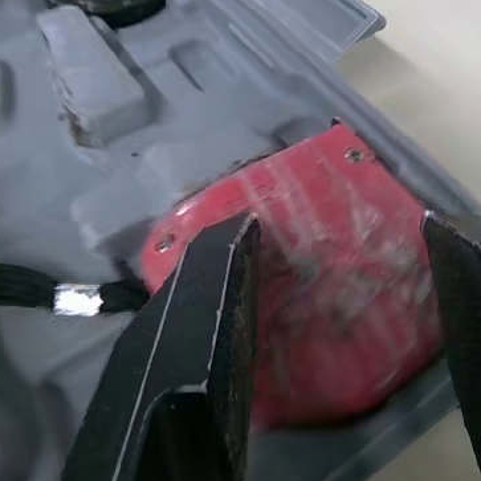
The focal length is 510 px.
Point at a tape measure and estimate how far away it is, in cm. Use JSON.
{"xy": [323, 267], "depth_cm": 10.1}
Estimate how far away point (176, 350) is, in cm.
6.1
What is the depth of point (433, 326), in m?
0.096
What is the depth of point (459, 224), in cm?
8.8
